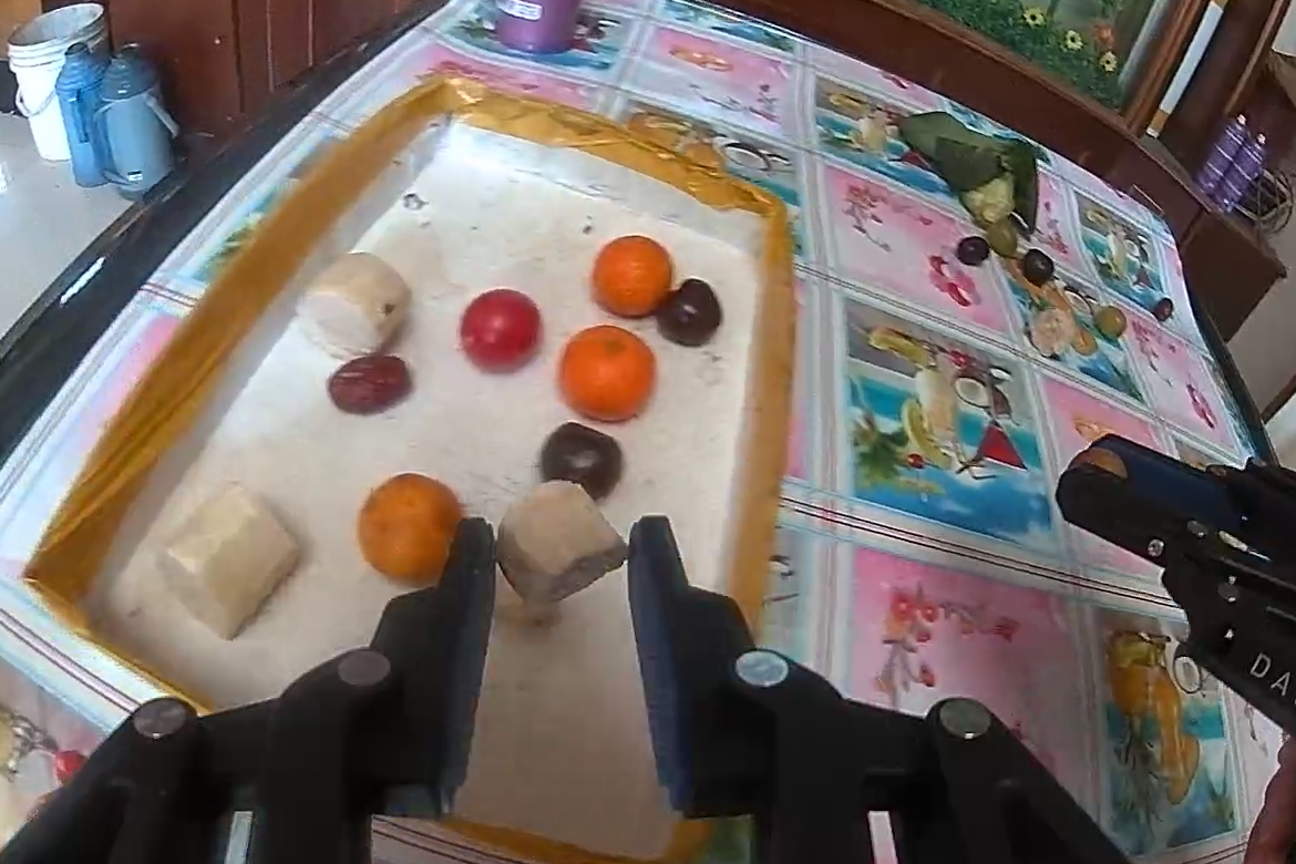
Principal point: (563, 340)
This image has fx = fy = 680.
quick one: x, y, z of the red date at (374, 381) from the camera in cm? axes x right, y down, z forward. [-6.3, 0.6, 23.0]
